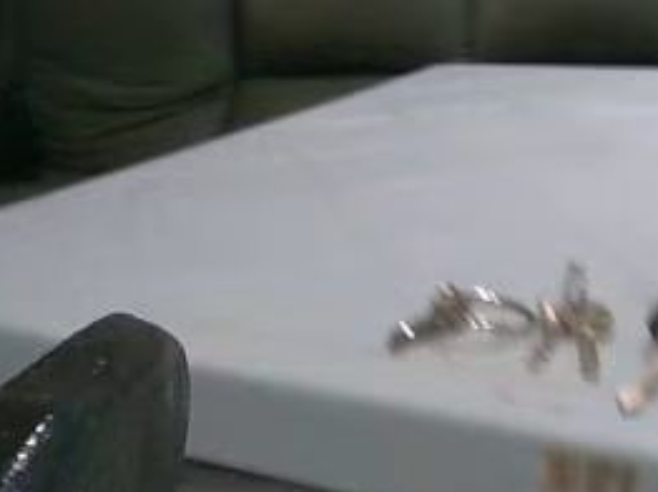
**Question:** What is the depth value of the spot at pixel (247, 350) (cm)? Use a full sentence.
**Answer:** From the viewpoint of this photo, the spot at pixel (247, 350) is 40.8 cm away.

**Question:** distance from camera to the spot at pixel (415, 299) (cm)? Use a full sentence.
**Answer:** From the viewpoint of this photo, the spot at pixel (415, 299) is 44.6 cm away.

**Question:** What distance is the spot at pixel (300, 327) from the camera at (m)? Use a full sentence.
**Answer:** The depth of the spot at pixel (300, 327) is 0.428 m.

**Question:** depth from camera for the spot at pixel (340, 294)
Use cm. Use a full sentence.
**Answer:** The range from the camera to the spot at pixel (340, 294) is 45.9 cm.

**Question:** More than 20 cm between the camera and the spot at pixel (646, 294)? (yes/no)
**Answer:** Yes

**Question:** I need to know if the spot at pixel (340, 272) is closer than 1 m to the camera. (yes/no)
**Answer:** Yes

